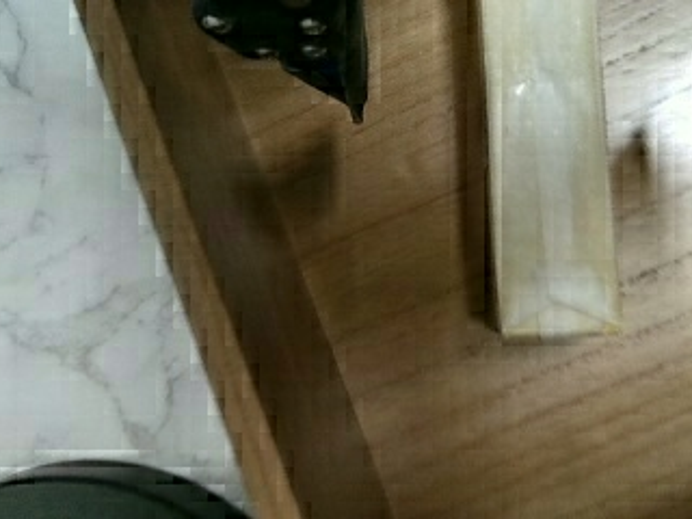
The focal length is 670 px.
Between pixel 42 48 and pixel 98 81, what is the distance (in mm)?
28

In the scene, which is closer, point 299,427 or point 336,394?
point 299,427

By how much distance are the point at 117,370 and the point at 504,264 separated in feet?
0.519

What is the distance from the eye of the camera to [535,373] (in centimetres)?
20.2

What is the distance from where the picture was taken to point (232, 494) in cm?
24.7

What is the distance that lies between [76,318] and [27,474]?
57 millimetres

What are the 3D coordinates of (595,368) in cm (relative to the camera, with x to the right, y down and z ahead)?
(7.6, 3.3, 19.9)

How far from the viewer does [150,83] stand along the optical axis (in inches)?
5.83

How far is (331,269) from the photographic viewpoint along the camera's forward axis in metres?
0.217

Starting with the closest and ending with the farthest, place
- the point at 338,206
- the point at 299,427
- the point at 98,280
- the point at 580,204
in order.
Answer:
1. the point at 299,427
2. the point at 580,204
3. the point at 338,206
4. the point at 98,280

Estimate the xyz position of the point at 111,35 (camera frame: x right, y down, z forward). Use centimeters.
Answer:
(-4.9, -4.7, 14.3)

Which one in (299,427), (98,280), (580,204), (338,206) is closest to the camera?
(299,427)

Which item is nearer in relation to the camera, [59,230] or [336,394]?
[336,394]

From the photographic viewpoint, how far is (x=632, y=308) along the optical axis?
0.649 ft

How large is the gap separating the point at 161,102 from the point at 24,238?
149 mm

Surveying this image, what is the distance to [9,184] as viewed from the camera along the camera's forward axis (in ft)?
0.895

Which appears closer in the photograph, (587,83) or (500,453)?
(587,83)

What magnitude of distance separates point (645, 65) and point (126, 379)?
0.695ft

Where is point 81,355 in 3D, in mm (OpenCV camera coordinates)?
(-100, 36, 262)

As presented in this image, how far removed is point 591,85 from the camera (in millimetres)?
174

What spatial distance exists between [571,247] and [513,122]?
37 millimetres

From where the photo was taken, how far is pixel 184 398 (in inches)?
9.96

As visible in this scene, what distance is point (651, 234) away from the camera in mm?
198
